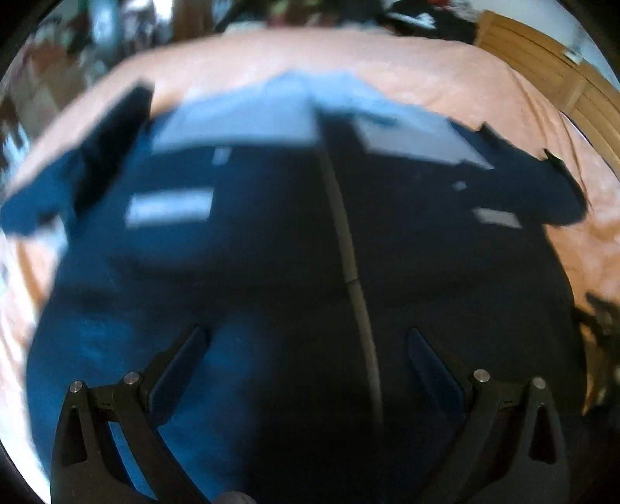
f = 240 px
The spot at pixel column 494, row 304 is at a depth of 14.9 cm.
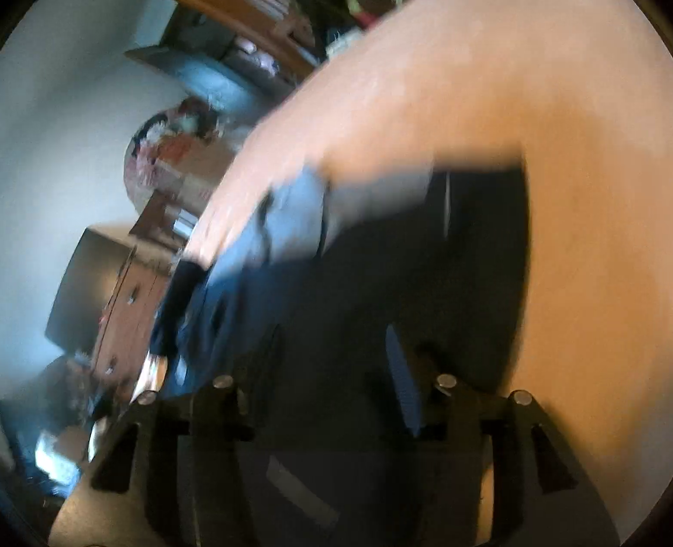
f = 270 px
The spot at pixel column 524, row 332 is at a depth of 9.2 cm.
